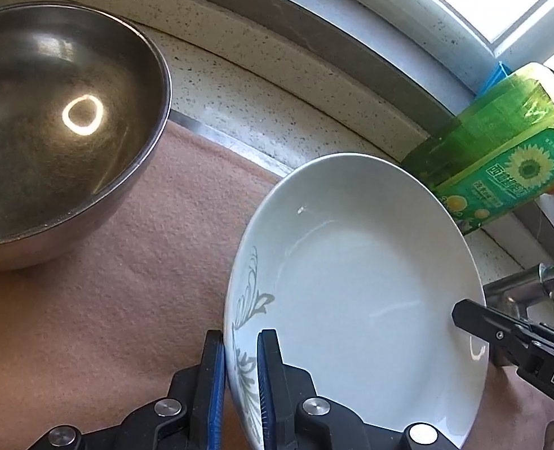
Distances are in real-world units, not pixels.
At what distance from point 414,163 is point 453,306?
0.169 m

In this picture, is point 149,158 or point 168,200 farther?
point 168,200

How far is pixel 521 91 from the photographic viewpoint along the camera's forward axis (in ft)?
0.691

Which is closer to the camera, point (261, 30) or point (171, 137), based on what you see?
point (171, 137)

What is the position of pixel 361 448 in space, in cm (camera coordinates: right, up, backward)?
(1.9, -4.6, -6.0)

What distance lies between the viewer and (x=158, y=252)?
0.569 feet

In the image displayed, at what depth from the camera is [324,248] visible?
0.172m

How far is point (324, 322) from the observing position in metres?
0.163

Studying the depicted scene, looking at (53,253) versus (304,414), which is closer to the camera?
(304,414)

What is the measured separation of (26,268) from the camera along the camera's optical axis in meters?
0.136

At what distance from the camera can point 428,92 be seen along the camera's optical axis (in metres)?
0.305

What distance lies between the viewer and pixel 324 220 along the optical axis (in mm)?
171

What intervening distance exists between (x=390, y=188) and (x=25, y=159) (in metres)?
0.189

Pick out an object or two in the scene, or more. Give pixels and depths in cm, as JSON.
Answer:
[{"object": "pink cloth", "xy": [67, 326], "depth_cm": 13.6}, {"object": "white plate", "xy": [367, 282], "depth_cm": 18.3}, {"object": "large steel bowl", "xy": [12, 129], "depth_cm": 12.8}]

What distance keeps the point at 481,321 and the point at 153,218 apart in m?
0.201

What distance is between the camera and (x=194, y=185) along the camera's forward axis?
0.662 ft

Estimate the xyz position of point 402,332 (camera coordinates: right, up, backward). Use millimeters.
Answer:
(74, -60, -185)

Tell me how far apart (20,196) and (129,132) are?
0.060 m
